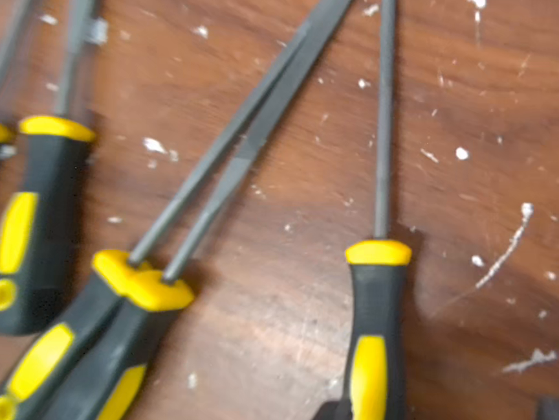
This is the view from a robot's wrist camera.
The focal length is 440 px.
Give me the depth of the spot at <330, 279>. approximately 0.135 m
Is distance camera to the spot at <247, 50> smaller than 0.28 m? yes
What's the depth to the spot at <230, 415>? approximately 0.147 m
